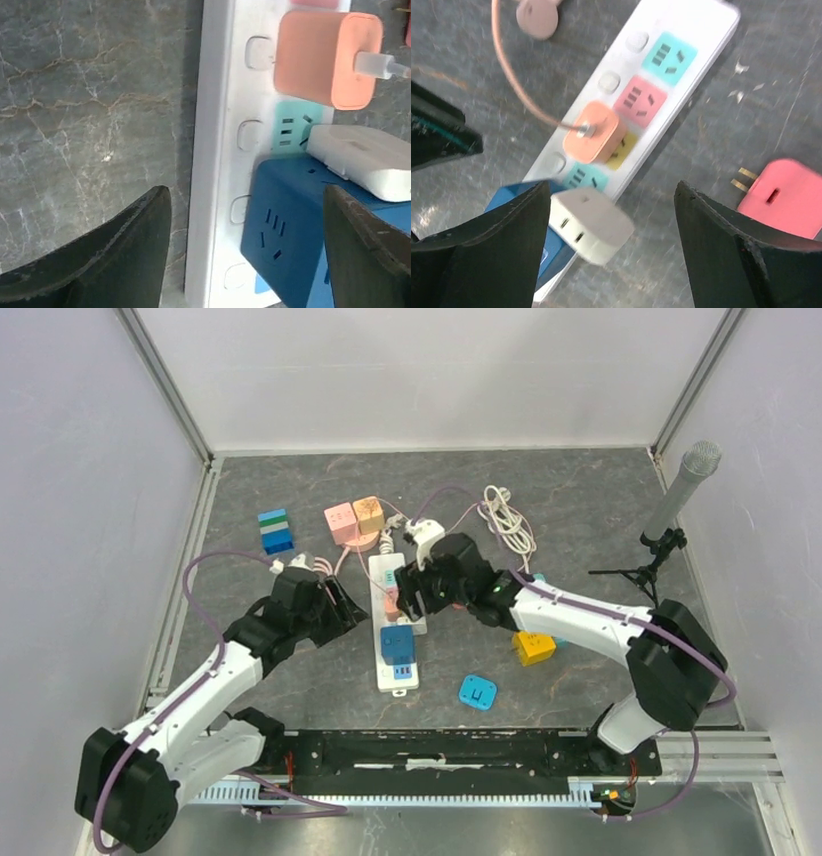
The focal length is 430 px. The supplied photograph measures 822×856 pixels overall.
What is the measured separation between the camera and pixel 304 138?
0.238 m

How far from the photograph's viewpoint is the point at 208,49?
213 mm

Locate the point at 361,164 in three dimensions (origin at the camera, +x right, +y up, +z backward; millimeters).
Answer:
(74, -5, -197)

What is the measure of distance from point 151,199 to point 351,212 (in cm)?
5.8

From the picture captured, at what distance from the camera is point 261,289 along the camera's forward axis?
25.9 cm

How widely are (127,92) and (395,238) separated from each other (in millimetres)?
152

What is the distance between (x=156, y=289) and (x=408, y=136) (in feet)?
0.932

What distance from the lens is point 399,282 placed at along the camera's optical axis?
7.2 cm

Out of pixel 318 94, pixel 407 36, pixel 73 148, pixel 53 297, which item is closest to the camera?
pixel 53 297

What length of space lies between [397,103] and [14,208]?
0.880 feet

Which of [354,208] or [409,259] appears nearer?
[409,259]

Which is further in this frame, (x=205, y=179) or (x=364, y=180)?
(x=205, y=179)

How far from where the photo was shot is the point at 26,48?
0.187 metres

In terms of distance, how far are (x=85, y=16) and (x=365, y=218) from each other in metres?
0.149

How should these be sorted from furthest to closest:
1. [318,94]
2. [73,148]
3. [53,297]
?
[73,148], [318,94], [53,297]

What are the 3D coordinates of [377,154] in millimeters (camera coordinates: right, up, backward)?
(85, -1, -202)

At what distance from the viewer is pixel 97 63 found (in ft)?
0.665

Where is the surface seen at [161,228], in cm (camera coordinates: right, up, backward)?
(-1.3, -2.2, -13.0)

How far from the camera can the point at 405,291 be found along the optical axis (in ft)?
0.227

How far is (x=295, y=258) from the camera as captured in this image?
0.195m

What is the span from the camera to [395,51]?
29.8 centimetres

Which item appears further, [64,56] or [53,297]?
[64,56]
